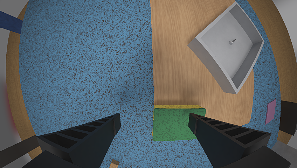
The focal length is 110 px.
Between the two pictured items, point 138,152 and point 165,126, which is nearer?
point 165,126

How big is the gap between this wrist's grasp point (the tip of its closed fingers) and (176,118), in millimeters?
49

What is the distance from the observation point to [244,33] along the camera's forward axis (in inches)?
7.17

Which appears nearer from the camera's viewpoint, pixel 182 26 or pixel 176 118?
pixel 176 118

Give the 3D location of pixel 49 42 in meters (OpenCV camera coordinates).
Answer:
(-0.301, -0.126, 0.204)

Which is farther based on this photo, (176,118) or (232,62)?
(232,62)

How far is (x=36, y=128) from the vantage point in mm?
216

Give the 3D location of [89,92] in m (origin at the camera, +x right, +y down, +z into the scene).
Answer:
(-0.125, 0.018, 0.203)

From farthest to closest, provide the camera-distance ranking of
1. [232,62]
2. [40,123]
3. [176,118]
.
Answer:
[40,123] → [232,62] → [176,118]

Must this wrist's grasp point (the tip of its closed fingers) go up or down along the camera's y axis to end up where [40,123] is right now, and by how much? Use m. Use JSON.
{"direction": "down", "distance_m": 0.087}

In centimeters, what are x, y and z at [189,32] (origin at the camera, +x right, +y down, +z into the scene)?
(8.3, -10.6, 19.2)

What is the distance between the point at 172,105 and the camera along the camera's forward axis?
0.620 feet

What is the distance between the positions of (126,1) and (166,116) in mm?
263

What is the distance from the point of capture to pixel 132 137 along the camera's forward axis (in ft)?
0.665

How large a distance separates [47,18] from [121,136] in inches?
18.22

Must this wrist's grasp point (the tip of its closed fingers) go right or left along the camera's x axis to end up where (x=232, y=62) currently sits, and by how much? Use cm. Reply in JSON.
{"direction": "right", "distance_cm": 18.1}

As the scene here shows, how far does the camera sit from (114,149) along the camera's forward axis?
0.205 meters

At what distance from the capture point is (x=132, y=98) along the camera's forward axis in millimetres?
200

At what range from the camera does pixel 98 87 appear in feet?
0.662

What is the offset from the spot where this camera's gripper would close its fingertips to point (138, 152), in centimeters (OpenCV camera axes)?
(-3.1, 10.2, 6.9)

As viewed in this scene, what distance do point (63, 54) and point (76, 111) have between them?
146mm

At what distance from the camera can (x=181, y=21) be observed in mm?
191

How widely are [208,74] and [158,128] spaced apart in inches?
5.70

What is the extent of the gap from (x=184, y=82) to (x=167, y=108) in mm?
63

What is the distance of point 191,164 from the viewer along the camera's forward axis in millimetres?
201

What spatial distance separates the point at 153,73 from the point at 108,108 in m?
0.115

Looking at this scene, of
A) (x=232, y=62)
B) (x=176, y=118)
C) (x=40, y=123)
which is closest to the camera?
(x=176, y=118)
